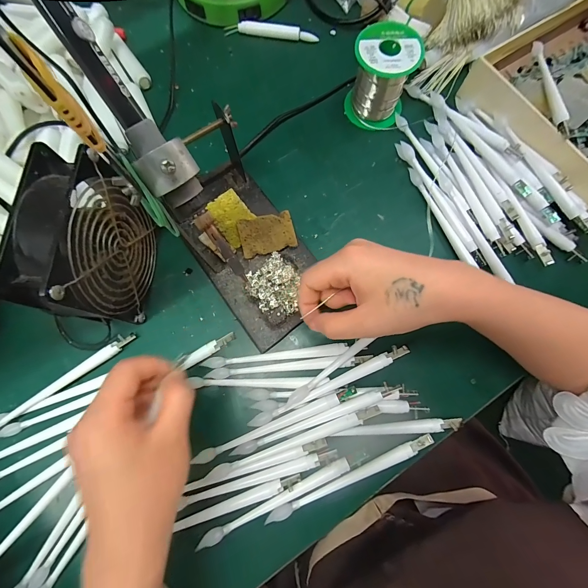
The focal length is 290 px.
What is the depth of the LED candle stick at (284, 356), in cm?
28.1
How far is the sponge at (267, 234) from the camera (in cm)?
29.5
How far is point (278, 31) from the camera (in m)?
0.363
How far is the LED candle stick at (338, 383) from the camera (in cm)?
26.5
